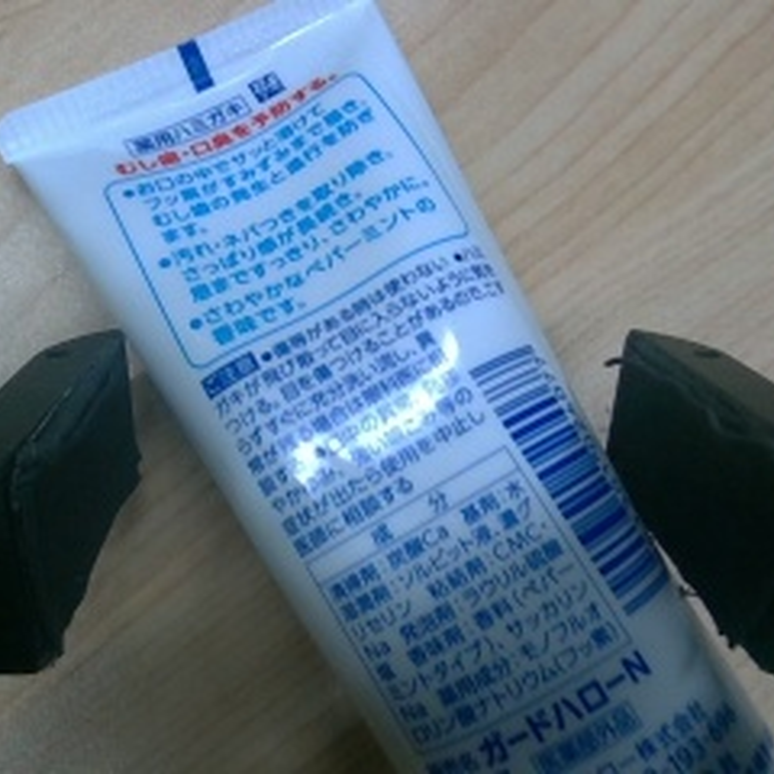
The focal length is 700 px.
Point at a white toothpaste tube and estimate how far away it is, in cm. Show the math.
Position in the image: (362, 388)
Edge pixels: (246, 526), (552, 360)
Size in the image = sqrt((552 - 246)^2 + (526 - 360)^2) = 348 px
True size: about 4.4 cm
Distance from the camera = focal length * true size / size in the image = 700 * 4.4 / 348 = 8.9 cm
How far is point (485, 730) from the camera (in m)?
0.076
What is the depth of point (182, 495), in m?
0.104
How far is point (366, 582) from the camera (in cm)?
8.0
